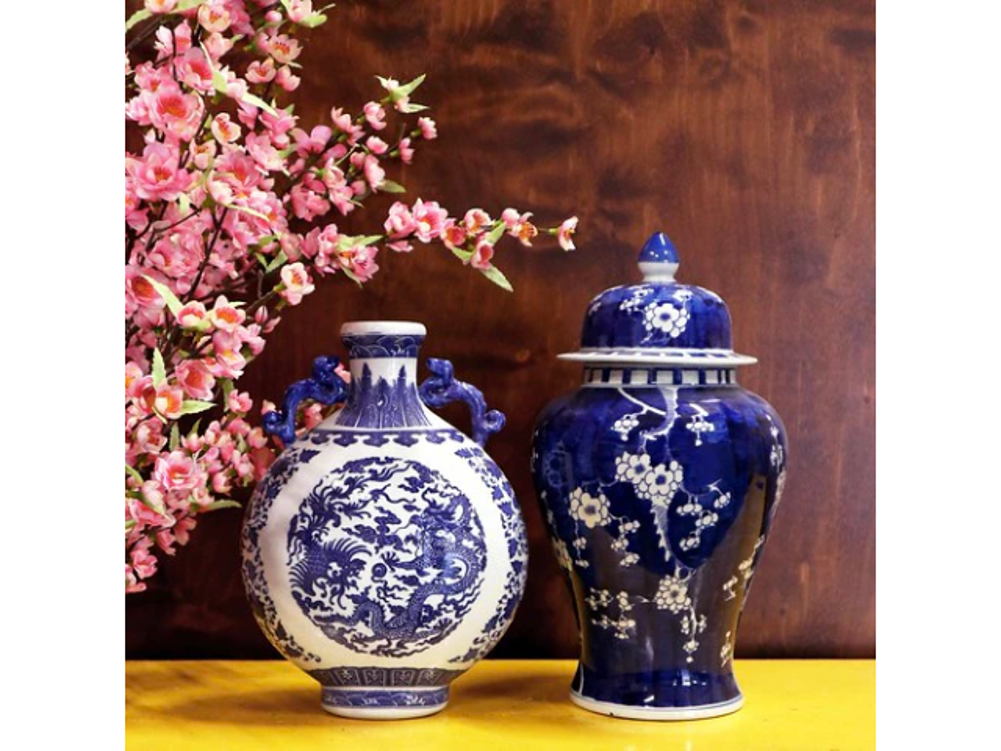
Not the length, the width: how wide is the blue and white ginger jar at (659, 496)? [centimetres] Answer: 18 centimetres.
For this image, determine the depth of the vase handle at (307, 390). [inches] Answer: 56 inches.
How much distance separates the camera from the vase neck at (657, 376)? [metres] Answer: 1.39 metres.
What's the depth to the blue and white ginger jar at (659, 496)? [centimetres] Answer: 137 centimetres.
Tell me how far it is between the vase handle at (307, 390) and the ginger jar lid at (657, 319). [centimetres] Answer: 27 centimetres.
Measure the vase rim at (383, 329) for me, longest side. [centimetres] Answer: 6 centimetres.
